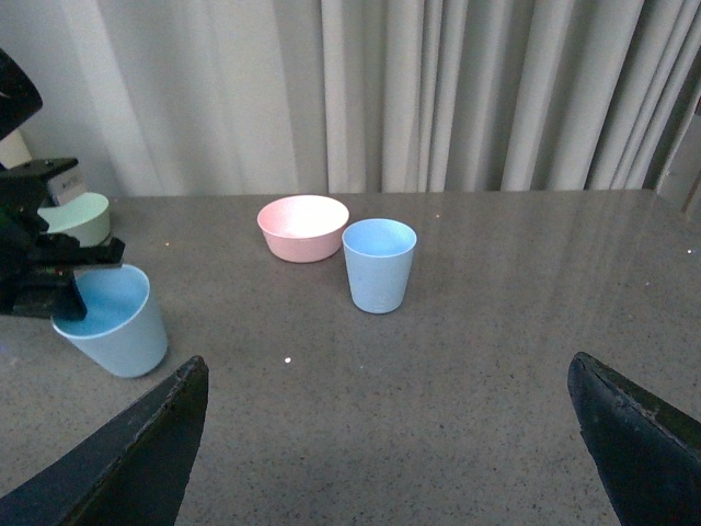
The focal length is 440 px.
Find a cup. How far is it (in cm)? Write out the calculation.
Position in the image: (378, 246)
Edge pixels: (376, 218), (390, 310)
Size in the image = sqrt((390 - 376)**2 + (310 - 218)**2) = 93 px
Actual size ~ 10.4 cm
Depth = focal length * actual size / size in the image = 440 * 10.4 / 93 = 49.2 cm
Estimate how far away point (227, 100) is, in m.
0.669
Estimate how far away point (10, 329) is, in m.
0.462
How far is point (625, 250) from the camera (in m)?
0.589
